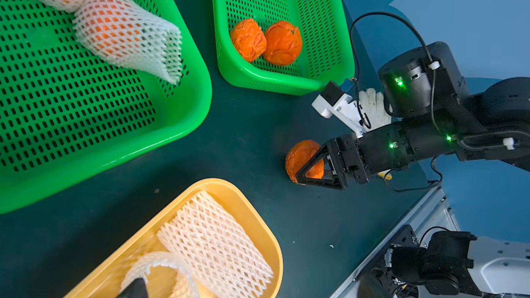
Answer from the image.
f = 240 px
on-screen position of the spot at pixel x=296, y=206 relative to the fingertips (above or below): Above.
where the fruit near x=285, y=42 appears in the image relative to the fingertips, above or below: Above.
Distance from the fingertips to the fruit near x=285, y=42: 0.39 meters.
